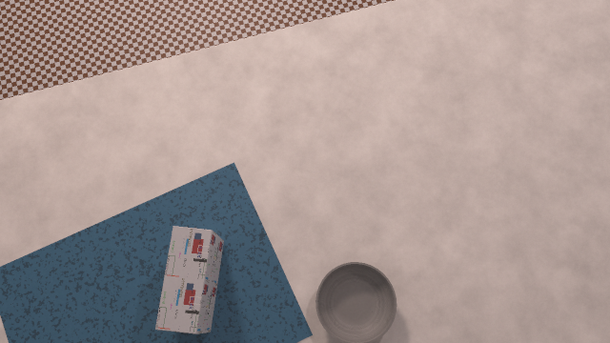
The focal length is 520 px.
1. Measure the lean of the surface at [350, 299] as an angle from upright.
Around 90 deg
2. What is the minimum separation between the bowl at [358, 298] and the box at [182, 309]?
Around 16 cm
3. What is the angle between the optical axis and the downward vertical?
Around 16 deg
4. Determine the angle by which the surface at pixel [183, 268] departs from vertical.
Around 90 deg
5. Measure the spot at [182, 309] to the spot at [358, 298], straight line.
Around 28 cm
